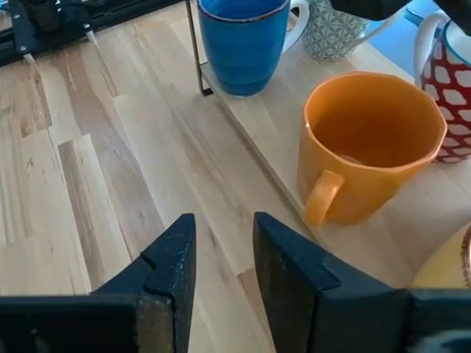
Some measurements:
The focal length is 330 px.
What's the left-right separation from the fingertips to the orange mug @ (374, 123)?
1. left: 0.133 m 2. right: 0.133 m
2
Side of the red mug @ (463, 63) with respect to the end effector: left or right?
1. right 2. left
1
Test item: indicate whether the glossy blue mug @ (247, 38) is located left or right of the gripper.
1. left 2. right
2
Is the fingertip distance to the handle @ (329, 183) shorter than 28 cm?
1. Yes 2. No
1
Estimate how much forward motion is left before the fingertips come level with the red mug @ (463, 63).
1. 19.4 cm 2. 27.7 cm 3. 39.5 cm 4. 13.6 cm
4
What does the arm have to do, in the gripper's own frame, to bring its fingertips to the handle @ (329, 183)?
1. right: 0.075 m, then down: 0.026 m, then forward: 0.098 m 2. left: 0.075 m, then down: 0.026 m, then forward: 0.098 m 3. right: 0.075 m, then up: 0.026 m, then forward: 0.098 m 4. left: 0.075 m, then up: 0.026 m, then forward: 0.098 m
1
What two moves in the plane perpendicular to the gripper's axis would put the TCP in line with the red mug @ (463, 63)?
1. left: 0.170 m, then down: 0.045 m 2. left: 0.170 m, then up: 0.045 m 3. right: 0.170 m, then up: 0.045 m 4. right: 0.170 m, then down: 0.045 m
3
